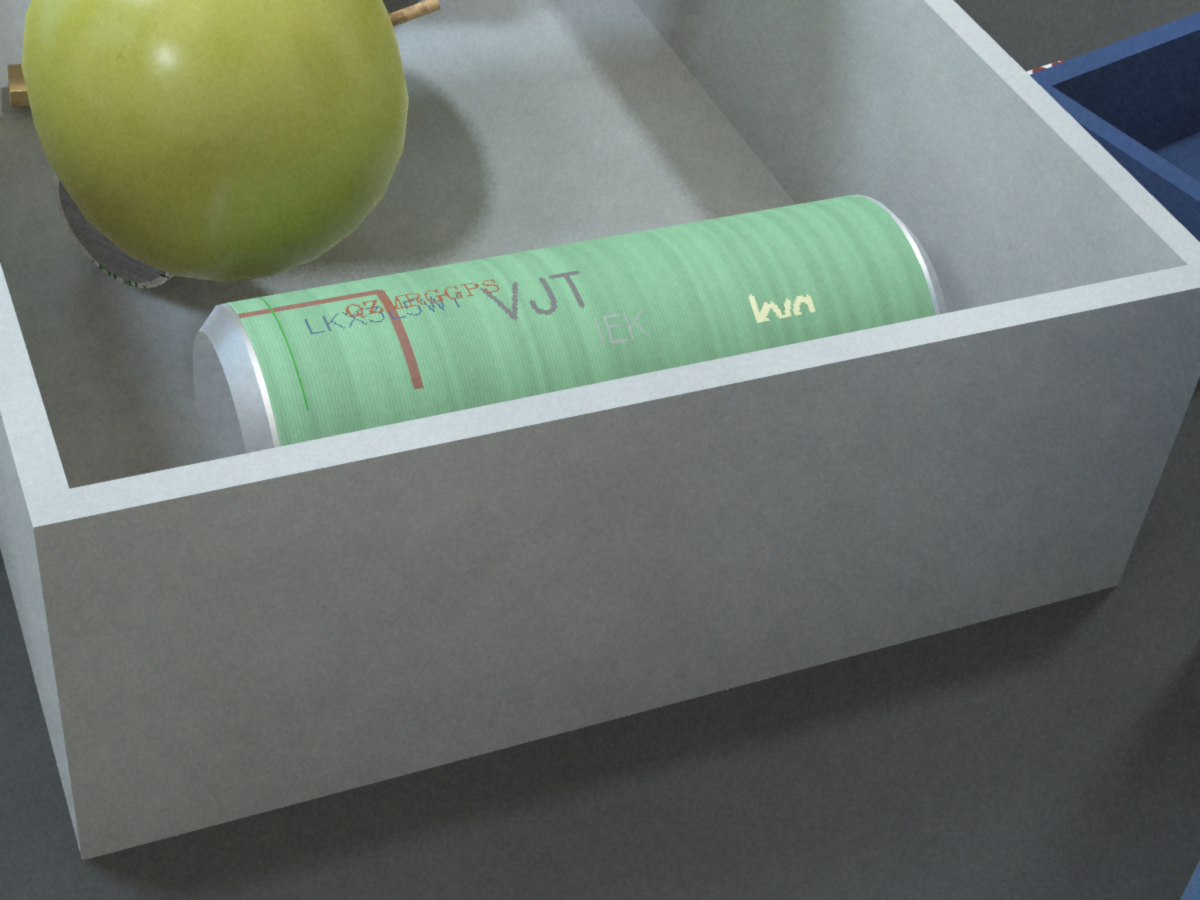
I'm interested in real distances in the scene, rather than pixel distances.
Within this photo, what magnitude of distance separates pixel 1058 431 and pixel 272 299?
0.138 metres

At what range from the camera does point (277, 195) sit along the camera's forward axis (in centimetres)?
34.1

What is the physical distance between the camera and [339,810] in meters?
0.322

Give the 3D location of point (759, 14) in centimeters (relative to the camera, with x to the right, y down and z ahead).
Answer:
(3.8, -10.3, 45.7)

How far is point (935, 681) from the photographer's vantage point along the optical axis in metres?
0.355

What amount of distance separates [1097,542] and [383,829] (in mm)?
144

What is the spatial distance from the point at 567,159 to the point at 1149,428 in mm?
172

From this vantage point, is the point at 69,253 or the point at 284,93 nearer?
the point at 284,93

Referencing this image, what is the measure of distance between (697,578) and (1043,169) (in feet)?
0.352

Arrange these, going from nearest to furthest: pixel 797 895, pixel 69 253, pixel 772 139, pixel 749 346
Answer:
pixel 797 895, pixel 749 346, pixel 69 253, pixel 772 139

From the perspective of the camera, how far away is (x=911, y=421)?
31.9cm

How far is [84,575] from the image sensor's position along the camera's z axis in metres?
0.269

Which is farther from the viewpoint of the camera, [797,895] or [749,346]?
[749,346]

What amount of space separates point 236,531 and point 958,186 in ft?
0.598

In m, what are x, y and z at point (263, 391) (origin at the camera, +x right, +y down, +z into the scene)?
(-0.055, -0.010, 0.317)

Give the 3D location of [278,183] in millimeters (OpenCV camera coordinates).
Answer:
(-56, -47, 339)

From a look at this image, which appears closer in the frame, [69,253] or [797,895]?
[797,895]

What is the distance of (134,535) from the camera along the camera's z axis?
26.8cm

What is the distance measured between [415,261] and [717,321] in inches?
4.22

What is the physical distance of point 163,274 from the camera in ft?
1.328

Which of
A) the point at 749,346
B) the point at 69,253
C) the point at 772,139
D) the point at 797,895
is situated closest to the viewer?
the point at 797,895

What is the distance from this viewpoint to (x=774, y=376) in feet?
0.978

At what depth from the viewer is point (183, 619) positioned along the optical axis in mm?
283
